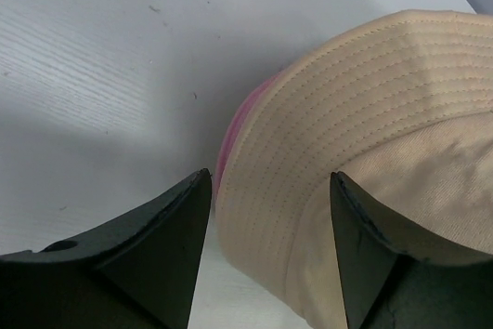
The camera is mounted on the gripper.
**Question:** For the next grasp on the fabric @ column 449, row 111, shift left or shift right? Return JSON.
**Answer:** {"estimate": "right"}

**Question:** How far to go forward till I'm level with the fabric @ column 449, row 111? (in centimeters) No need to be exact. Return JSON.
**Answer:** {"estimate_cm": 5}

